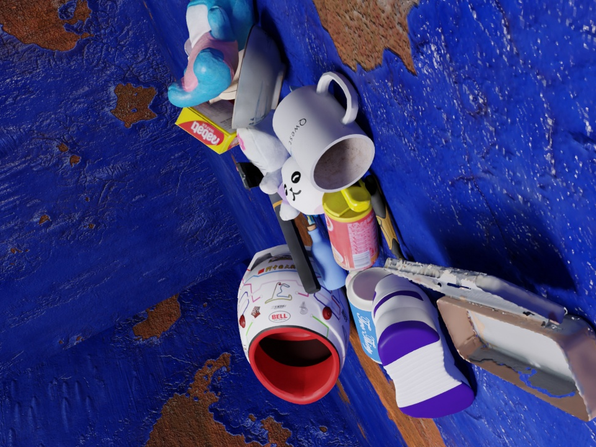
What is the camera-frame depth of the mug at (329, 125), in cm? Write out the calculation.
Edges: (299, 87), (358, 180)
Real size across the view ≈ 12.6 cm
Apparent size = sqrt((358 - 299)^2 + (180 - 87)^2) = 110 px
Focal length ≈ 570 px
Depth = focal length * real size / apparent size = 570 * 12.6 / 110 = 65.3 cm
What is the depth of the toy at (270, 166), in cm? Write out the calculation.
Edges: (255, 125), (290, 219)
Real size across the view ≈ 17.1 cm
Apparent size = sqrt((290 - 255)^2 + (219 - 125)^2) = 100 px
Depth = focal length * real size / apparent size = 570 * 17.1 / 100 = 97.5 cm
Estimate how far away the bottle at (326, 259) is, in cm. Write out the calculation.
Edges: (307, 218), (345, 285)
Real size across the view ≈ 14.7 cm
Apparent size = sqrt((345 - 307)^2 + (285 - 218)^2) = 77 px
Depth = focal length * real size / apparent size = 570 * 14.7 / 77 = 108.8 cm
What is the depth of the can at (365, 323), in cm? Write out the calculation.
Edges: (380, 267), (371, 359)
Real size across the view ≈ 13.3 cm
Apparent size = sqrt((380 - 371)^2 + (359 - 267)^2) = 92 px
Depth = focal length * real size / apparent size = 570 * 13.3 / 92 = 82.4 cm
